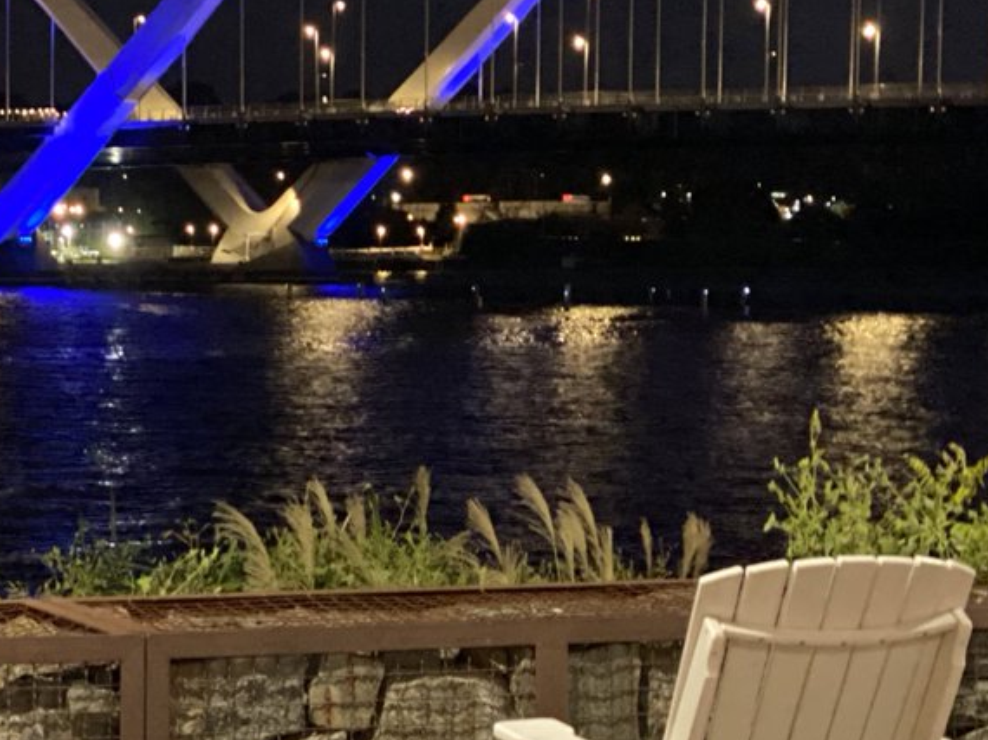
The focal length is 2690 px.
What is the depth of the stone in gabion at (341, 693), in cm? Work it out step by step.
Edges: (306, 692), (381, 692)
Actual span ≈ 12.3 cm
Span in the image = 381 - 306 = 75 px
Distance from the camera = focal length * actual span / span in the image = 2690 * 12.3 / 75 = 441.2 cm
